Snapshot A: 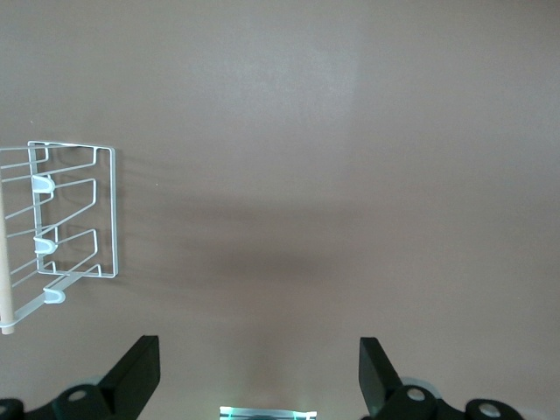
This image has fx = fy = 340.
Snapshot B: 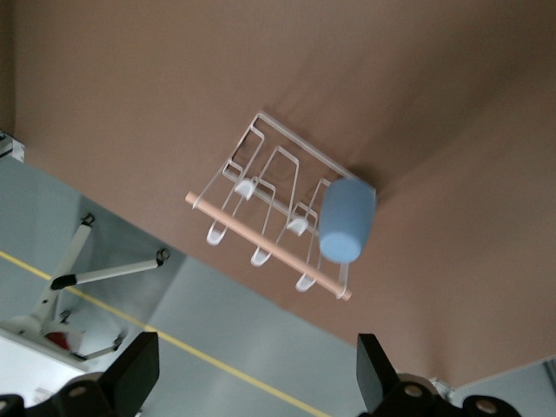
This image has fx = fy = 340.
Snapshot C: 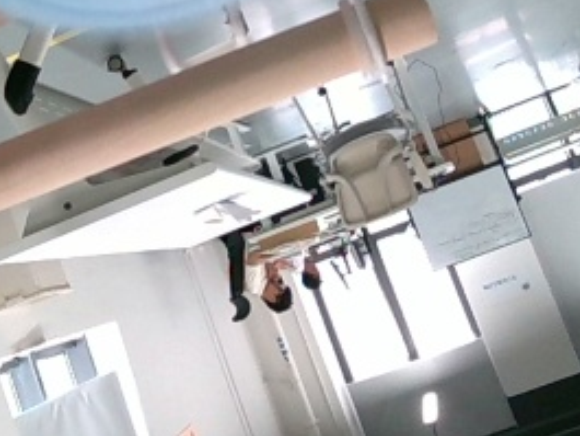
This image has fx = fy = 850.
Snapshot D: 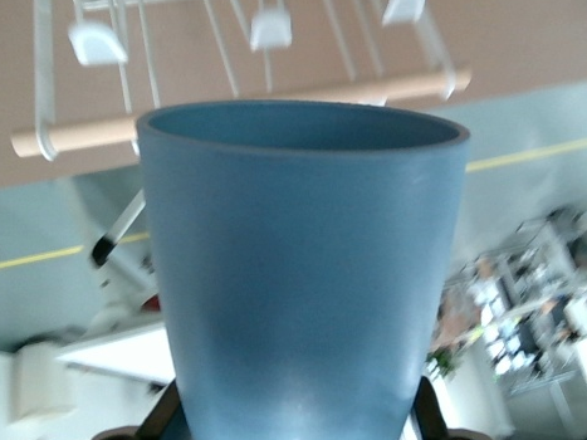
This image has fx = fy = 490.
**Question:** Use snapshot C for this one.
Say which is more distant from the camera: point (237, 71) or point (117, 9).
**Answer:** Point (237, 71).

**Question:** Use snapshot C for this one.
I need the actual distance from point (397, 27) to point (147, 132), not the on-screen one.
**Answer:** Around 2.2 in, point to point.

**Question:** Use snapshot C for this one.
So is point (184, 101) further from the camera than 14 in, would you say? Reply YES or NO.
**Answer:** NO

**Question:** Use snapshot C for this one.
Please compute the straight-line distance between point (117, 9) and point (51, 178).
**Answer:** That's roughly 1.9 in.

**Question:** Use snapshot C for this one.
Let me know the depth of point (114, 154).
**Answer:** It's about 7.1 in away.

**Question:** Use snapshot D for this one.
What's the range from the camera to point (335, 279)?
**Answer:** Its depth is about 3.8 in.

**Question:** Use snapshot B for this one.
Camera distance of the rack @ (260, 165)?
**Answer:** I'd estimate 22.2 in.

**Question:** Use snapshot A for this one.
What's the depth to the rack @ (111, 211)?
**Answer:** 22.9 in, roughly.

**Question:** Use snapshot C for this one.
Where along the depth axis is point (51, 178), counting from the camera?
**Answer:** Depth: 7.2 in.

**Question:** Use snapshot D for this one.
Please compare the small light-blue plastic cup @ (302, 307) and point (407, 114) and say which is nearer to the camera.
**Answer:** The closer one is the small light-blue plastic cup @ (302, 307).

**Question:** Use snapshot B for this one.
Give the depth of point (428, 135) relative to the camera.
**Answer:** Looks like 18.6 in.

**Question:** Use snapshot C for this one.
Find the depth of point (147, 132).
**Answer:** 7.0 in.

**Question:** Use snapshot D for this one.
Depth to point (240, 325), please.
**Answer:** I'd say 4.0 in.

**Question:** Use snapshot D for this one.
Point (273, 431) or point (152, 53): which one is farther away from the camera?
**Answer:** I think point (152, 53).

